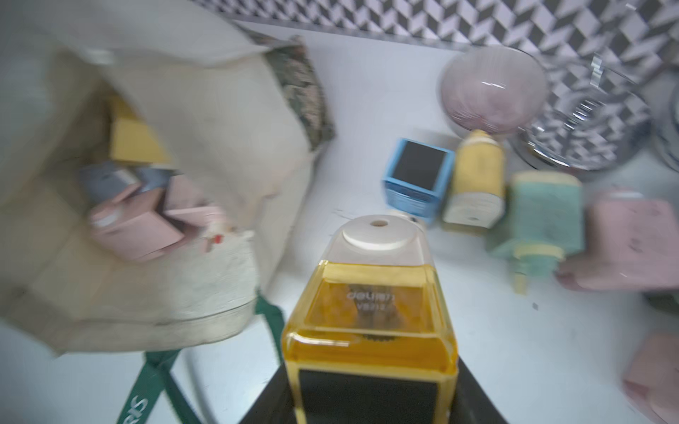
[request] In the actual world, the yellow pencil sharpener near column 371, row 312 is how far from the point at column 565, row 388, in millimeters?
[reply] About 284 millimeters.
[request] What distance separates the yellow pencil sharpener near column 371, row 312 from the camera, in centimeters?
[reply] About 6.7 centimeters.
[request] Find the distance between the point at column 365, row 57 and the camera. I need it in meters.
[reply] About 0.414 meters.
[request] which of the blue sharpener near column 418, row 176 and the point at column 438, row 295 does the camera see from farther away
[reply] The blue sharpener near column 418, row 176.
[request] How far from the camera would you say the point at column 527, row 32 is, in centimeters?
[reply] About 34.6 centimeters.
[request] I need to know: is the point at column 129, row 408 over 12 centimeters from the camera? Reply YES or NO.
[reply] YES.
